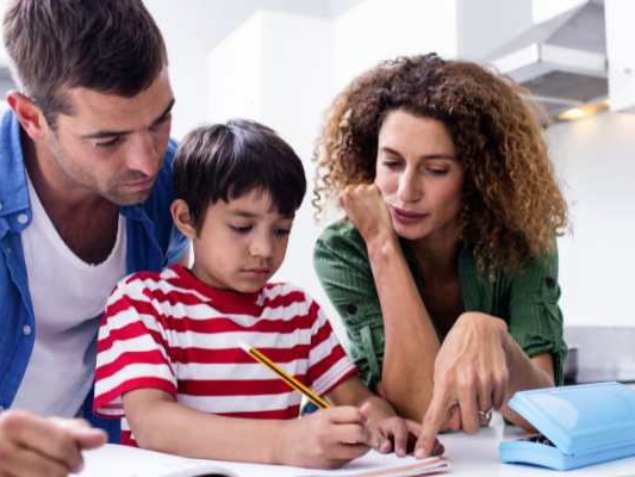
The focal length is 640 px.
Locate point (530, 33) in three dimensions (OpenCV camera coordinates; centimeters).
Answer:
(67, -65, 198)

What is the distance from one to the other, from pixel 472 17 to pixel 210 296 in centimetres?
143

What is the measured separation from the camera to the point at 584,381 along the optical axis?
158 cm

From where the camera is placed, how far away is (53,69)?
90cm

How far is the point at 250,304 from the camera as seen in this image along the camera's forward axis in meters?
0.99

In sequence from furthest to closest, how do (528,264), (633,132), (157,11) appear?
(157,11) > (633,132) > (528,264)

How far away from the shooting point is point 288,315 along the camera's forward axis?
3.35 feet

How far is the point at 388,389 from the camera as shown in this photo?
3.41ft

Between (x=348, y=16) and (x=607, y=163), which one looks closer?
(x=607, y=163)

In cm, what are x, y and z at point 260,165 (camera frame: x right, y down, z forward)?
(-9, -11, 98)

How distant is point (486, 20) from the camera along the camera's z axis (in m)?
2.01

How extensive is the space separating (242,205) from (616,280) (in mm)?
1455

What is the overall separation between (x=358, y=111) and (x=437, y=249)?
0.33 m

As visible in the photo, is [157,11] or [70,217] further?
[157,11]

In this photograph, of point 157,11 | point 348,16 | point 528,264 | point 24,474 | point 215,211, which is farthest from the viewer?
point 157,11

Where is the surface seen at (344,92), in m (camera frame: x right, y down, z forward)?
(0.06, -0.33, 1.43)

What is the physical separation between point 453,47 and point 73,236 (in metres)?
1.35

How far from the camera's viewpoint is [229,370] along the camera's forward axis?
0.92 metres

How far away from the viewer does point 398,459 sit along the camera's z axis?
28.4 inches

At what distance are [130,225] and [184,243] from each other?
15cm

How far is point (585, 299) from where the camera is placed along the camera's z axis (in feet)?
6.78

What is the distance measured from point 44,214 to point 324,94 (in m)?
1.87

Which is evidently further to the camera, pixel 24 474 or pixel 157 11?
pixel 157 11
